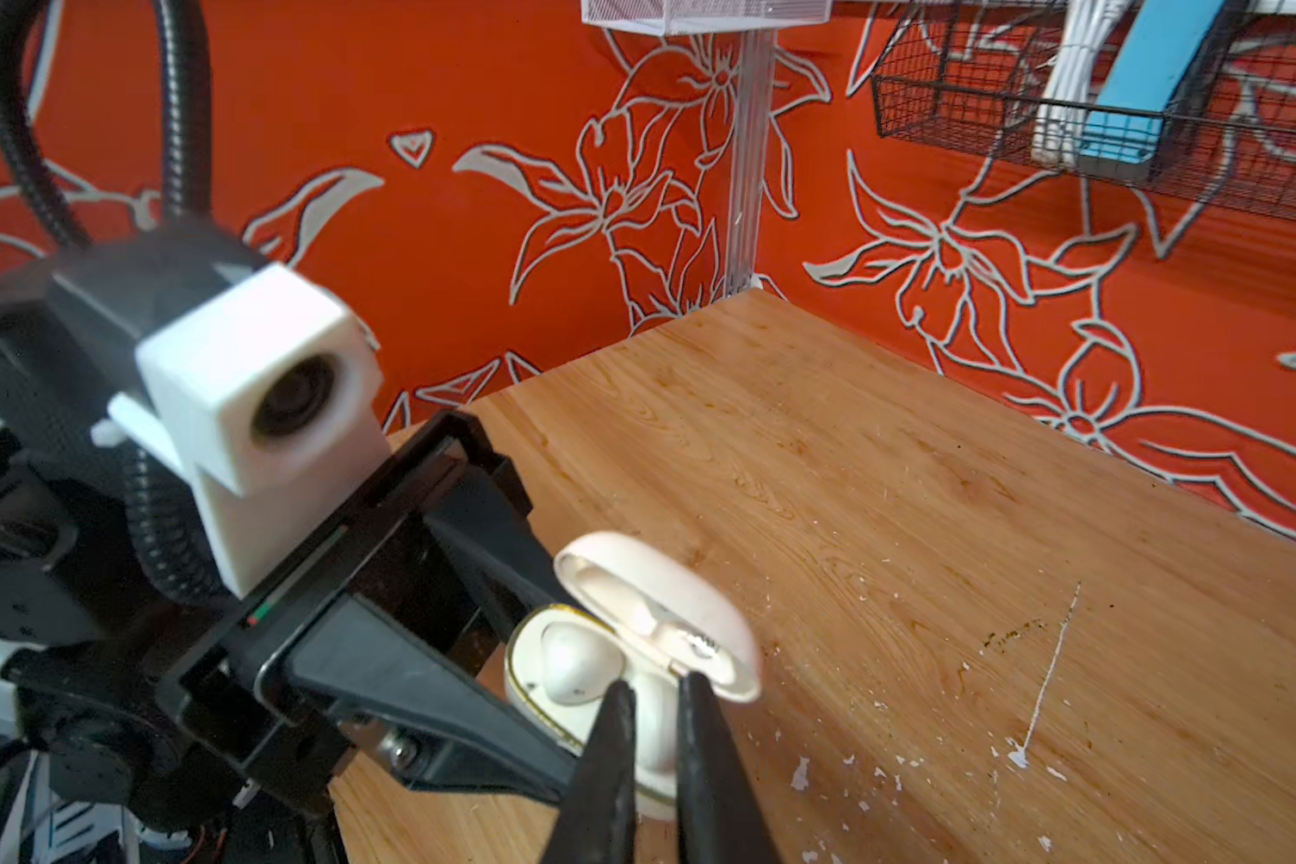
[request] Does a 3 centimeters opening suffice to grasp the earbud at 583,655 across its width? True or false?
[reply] True.
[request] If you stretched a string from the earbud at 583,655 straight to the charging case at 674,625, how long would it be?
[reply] Approx. 2.1 centimeters.
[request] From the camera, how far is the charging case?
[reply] Approx. 13.1 centimeters.
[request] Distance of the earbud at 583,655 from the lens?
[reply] Approx. 12.6 centimeters.
